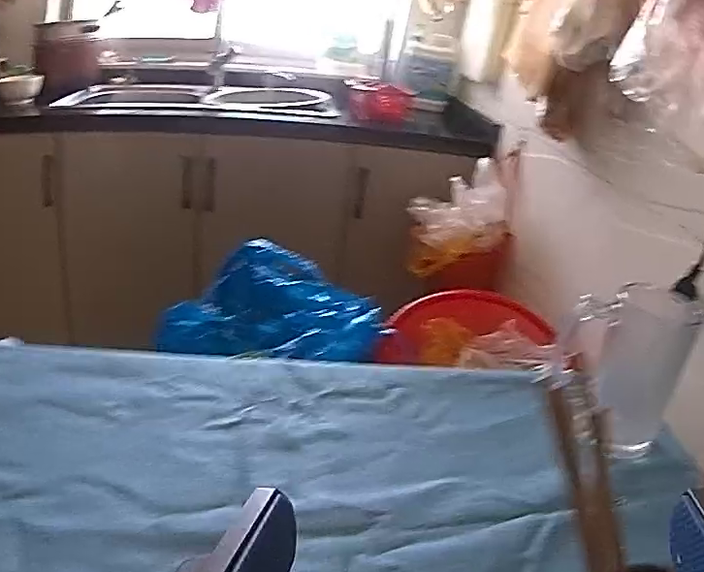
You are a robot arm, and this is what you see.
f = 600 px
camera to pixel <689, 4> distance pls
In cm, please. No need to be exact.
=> 56 cm
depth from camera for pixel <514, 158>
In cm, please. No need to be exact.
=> 128 cm
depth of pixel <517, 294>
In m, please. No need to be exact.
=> 1.22 m
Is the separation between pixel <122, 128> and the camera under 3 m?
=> yes
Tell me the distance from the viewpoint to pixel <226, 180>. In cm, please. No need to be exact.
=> 138 cm
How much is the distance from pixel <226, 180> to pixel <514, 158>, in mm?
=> 666 mm
